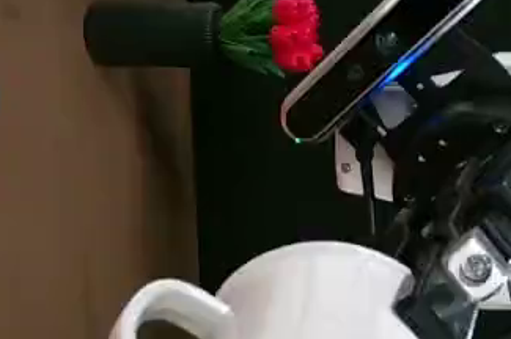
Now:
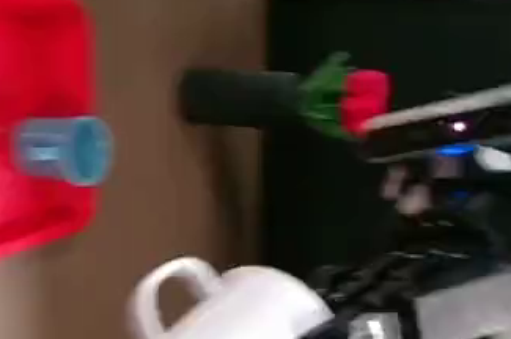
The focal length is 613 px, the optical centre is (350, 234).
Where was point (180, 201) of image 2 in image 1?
[100, 154]
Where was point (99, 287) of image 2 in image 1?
[11, 252]
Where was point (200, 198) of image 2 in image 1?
[125, 150]
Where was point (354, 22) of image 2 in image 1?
out of view
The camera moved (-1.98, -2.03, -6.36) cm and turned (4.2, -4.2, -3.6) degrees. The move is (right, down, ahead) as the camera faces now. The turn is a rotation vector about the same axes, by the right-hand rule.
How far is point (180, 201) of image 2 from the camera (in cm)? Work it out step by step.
In image 1: (100, 154)
Lens distortion: small
Corrected for the turn = (100, 154) rotated by (-4.2, 4.2, 3.6) degrees = (157, 187)
Shift in x = 157 - 180 = -23 px
Pixels from centre = 157 - 350 = -193 px
Depth = (focal length * move right - pixels from centre * move ahead) / shift = (613 * (-1.98) - (-193) * (-6.36)) / (-23) = (-1213.74 - 1227.48) / (-23) = -2441.22 / (-23) = 106.1 cm
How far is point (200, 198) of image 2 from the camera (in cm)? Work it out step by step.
In image 1: (125, 150)
Lens distortion: small
Corrected for the turn = (125, 150) rotated by (-4.2, 4.2, 3.6) degrees = (180, 185)
Shift in x = 180 - 200 = -20 px
Pixels from centre = 180 - 350 = -170 px
Depth = (focal length * move right - pixels from centre * move ahead) / shift = (613 * (-1.98) - (-170) * (-6.36)) / (-20) = (-1213.74 - 1081.2) / (-20) = -2294.94 / (-20) = 114.7 cm
